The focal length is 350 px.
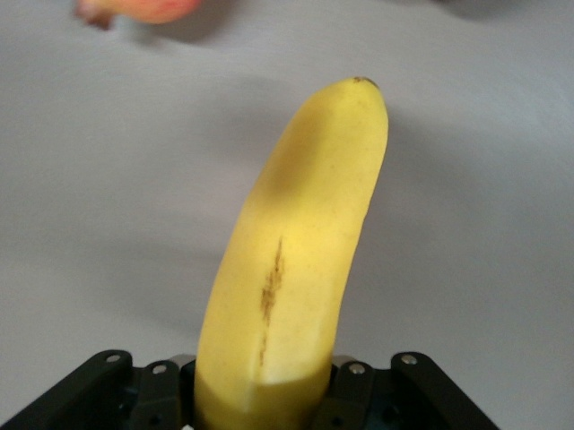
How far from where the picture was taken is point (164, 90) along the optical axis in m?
0.205

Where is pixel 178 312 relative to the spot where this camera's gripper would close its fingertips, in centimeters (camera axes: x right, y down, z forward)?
(-7.3, 0.8, 9.7)

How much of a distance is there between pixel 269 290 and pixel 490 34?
7.64 inches

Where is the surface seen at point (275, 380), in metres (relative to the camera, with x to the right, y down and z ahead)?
(-0.004, 0.044, 0.095)

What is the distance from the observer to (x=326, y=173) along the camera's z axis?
105 millimetres

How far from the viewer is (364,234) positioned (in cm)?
23.5

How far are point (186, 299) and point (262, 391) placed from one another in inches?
6.99

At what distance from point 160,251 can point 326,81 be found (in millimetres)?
157

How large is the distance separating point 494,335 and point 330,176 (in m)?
0.236

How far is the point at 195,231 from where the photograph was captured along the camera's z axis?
238 mm

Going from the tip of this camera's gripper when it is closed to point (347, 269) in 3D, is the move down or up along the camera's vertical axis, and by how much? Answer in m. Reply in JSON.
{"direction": "up", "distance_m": 0.046}

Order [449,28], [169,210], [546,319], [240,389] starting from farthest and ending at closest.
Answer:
[546,319]
[169,210]
[449,28]
[240,389]

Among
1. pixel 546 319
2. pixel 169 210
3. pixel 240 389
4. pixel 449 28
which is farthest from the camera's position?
pixel 546 319

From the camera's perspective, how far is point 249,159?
21.8cm

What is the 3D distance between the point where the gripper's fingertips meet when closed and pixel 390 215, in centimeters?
12.0

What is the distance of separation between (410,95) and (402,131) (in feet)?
0.068

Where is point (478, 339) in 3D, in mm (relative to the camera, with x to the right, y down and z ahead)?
(144, 93, 264)

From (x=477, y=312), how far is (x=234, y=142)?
212mm

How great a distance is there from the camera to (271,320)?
0.097 m

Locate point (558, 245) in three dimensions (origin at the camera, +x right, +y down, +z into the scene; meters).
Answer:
(0.183, 0.019, 0.235)

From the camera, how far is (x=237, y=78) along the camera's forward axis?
0.200 metres

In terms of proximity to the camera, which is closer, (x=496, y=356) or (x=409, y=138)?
(x=409, y=138)

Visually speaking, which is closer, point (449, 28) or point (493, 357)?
point (449, 28)

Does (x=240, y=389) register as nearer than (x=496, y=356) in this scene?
Yes

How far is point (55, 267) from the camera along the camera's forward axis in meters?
0.250

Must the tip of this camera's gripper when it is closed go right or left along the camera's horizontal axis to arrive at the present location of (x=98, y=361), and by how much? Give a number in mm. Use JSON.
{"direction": "left", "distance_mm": 52}

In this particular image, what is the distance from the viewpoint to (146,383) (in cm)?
10.6
